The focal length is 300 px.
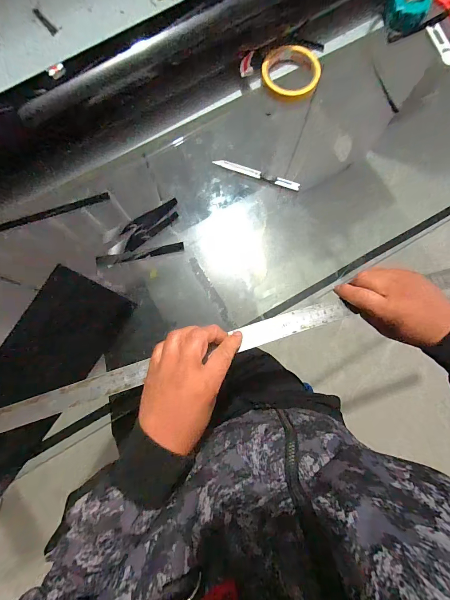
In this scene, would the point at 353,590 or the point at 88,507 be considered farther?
the point at 88,507

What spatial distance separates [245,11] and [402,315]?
48.0 centimetres

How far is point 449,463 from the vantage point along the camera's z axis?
1017 mm

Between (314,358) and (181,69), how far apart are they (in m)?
0.967

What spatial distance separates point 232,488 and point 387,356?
1008mm

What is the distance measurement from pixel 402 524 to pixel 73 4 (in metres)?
0.837

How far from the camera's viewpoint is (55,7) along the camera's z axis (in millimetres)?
512

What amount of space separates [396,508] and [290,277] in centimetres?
105.9

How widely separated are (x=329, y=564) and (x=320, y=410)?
362 millimetres

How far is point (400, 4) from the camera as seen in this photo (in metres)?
0.473

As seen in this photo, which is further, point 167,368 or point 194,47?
point 194,47

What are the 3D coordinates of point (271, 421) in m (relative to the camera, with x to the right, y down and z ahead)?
(0.058, 0.151, 0.369)

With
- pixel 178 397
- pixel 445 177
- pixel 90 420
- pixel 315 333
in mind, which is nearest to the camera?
pixel 178 397

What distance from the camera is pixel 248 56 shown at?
465 millimetres

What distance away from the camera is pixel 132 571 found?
251mm

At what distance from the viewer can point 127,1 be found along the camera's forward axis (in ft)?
1.706

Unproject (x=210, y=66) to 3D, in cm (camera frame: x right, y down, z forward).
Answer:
(-2.3, -36.8, 46.6)

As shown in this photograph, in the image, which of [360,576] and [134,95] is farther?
[134,95]

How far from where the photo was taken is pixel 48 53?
0.509 metres

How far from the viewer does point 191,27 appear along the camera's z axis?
43.2 centimetres

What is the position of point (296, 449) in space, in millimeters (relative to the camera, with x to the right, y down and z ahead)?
(77, 162, 321)

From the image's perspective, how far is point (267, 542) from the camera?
0.705 ft

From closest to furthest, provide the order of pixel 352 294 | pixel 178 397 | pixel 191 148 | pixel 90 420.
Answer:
pixel 178 397 < pixel 352 294 < pixel 90 420 < pixel 191 148
